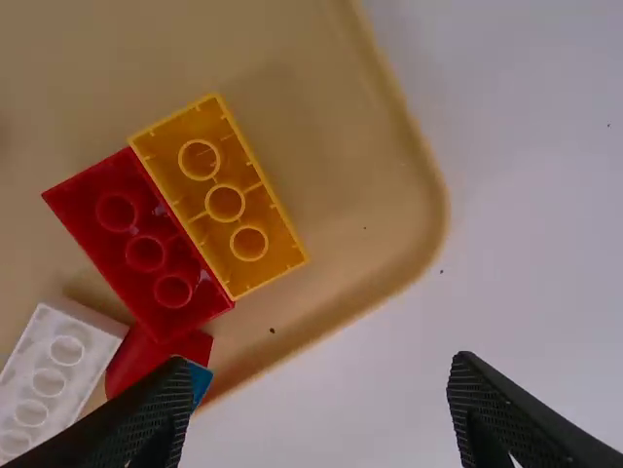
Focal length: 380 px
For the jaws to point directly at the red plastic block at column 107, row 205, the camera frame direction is up.
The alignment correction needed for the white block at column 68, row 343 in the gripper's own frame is 99 mm left and 29 mm down.
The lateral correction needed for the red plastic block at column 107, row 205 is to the left.
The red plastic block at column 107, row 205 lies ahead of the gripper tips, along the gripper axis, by 48 mm.
